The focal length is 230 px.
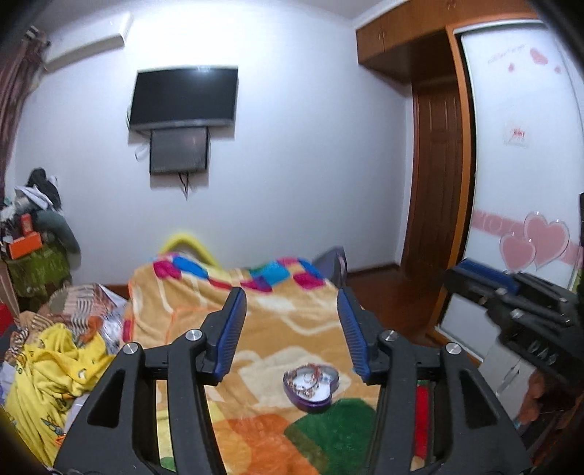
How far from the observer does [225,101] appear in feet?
4.056

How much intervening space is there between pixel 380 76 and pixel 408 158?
88.7 centimetres

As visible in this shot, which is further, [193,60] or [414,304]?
[414,304]

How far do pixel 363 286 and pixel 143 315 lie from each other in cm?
180.5

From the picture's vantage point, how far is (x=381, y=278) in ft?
6.921

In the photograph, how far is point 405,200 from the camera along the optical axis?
2.104 metres

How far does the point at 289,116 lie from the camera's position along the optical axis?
1.493m

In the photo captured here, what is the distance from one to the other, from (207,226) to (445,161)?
6.695ft

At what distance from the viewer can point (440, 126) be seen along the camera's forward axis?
1.557 m

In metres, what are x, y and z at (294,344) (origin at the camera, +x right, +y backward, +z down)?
(0.003, -0.459, 0.242)

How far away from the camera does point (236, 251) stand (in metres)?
1.620

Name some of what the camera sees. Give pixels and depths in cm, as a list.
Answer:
- purple heart-shaped jewelry box [311,388]: 32.7 cm
- brown door [438,175]: 168.0 cm
- TV [184,97]: 112.4 cm
- orange patterned blanket [292,329]: 50.1 cm

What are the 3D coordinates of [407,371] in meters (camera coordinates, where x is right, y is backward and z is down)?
(0.040, -0.060, 0.048)

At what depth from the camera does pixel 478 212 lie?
35.30 inches

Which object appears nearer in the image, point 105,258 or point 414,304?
point 105,258

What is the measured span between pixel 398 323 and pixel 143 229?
1.936 meters

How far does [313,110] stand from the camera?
1.543 m

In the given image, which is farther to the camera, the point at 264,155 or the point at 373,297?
the point at 373,297
